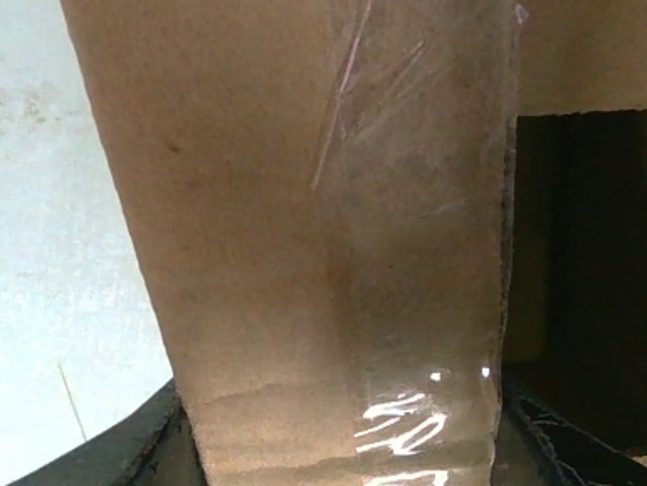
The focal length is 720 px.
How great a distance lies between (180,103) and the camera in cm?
7.9

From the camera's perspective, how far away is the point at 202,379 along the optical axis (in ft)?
0.328

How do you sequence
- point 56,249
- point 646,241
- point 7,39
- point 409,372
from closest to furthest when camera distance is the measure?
point 409,372 → point 646,241 → point 7,39 → point 56,249

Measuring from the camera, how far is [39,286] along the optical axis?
0.791ft

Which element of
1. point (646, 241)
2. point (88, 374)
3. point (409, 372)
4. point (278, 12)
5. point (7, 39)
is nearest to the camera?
point (278, 12)

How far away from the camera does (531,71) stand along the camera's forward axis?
0.302 feet

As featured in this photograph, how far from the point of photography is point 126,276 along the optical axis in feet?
0.810

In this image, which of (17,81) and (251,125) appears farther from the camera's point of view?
(17,81)

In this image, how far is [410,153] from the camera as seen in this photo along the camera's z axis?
8.4cm

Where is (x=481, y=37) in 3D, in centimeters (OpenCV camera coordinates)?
(1.7, -2.2, 7.8)

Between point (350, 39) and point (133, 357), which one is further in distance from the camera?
point (133, 357)

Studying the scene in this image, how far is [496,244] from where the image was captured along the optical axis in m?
0.091

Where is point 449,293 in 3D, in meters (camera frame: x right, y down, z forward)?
(0.017, 0.007, 0.094)

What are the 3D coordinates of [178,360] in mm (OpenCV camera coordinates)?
(-19, 16, 97)

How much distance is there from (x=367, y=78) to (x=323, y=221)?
0.059 ft

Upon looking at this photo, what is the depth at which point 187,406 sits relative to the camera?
4.05 inches

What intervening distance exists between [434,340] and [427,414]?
1.4cm

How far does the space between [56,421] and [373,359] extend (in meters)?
0.209

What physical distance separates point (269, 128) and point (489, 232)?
0.099 ft

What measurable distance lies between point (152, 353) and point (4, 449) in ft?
0.226

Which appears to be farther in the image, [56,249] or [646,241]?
[56,249]

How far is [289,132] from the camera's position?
0.269 feet
